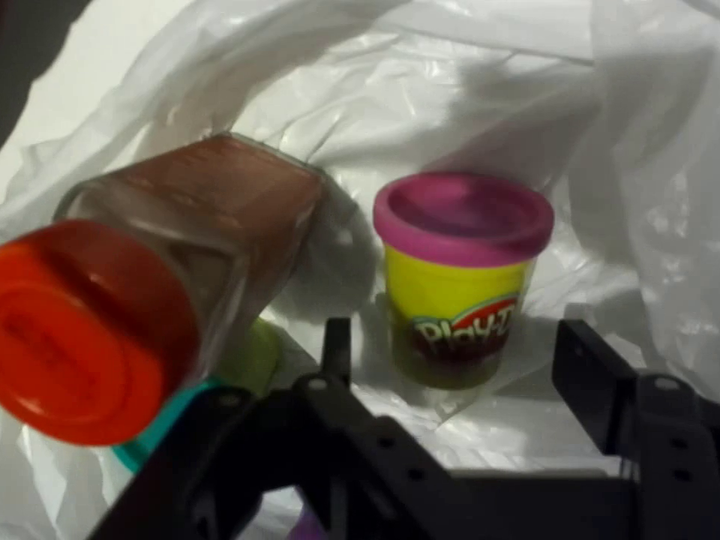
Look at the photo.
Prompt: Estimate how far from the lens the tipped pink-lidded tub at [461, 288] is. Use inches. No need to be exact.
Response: Approx. 6 inches

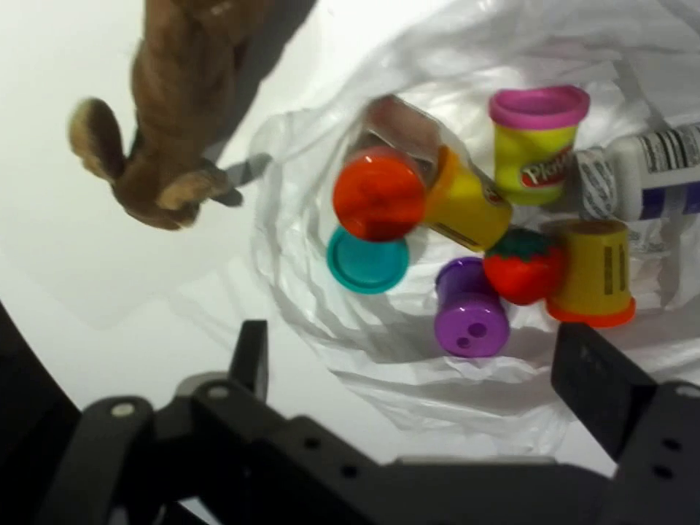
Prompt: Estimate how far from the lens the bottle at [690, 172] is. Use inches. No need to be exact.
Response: Approx. 11 inches

